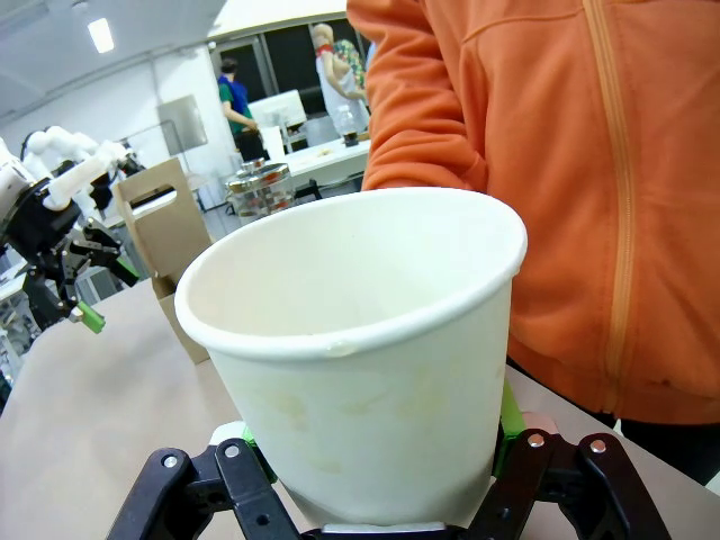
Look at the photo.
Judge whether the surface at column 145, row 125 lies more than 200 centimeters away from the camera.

Yep.

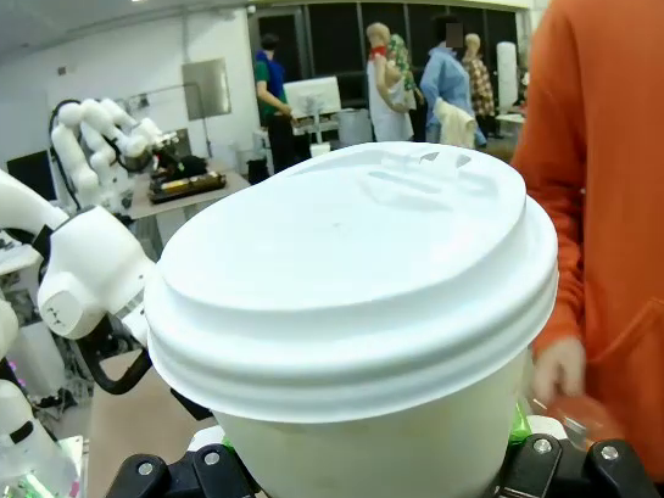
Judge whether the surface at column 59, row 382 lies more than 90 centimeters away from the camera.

Yep.

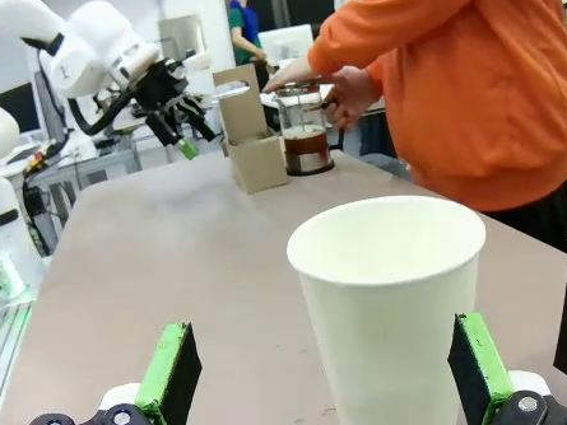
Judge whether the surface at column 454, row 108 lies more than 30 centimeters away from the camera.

Yep.

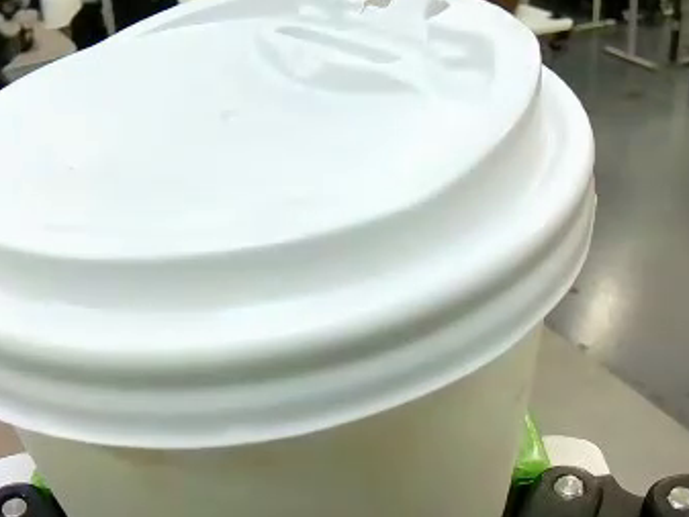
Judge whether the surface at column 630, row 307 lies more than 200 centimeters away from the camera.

Yep.

